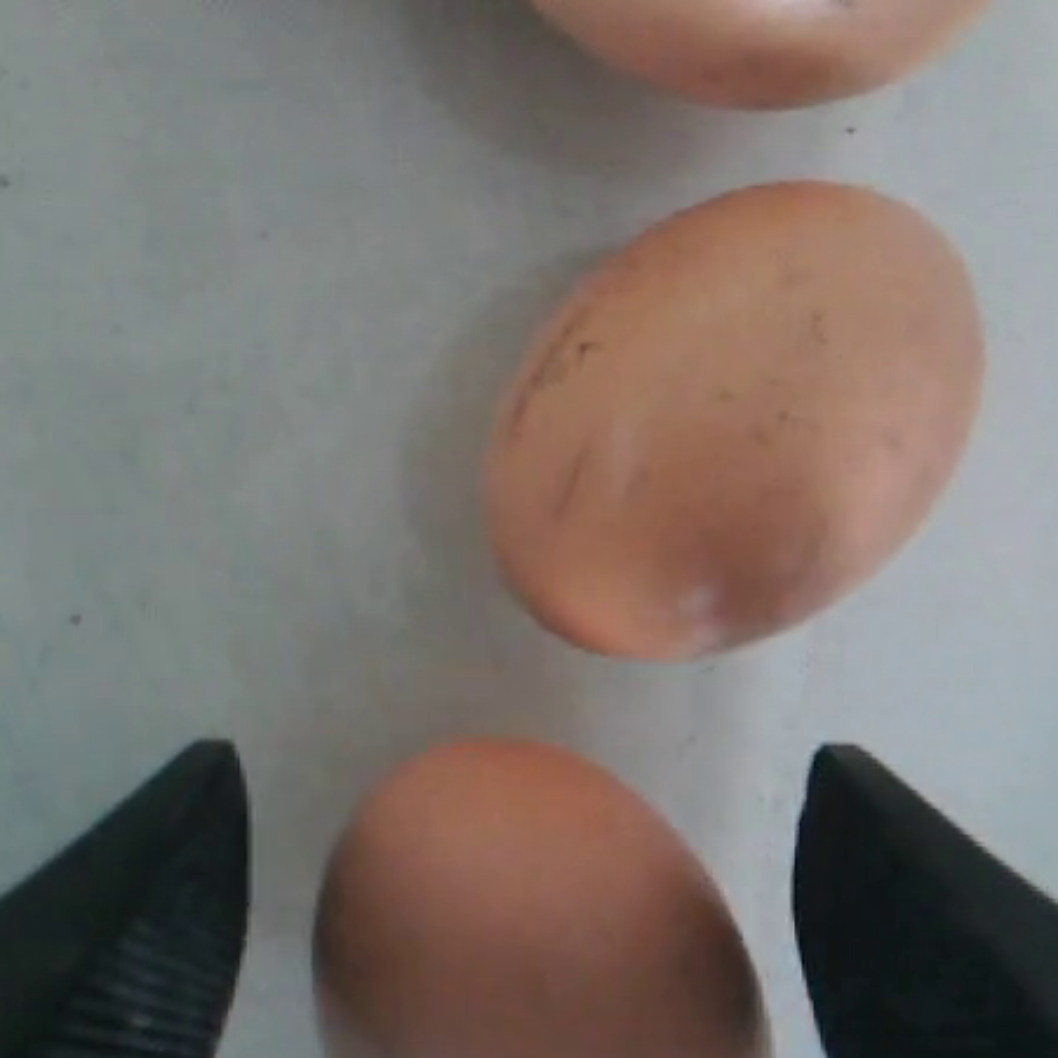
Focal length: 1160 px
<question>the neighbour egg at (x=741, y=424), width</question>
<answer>I'd say 5.5 centimeters.</answer>
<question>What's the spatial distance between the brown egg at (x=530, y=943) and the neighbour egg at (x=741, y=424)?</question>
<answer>About 5.0 centimeters, straight-line.</answer>
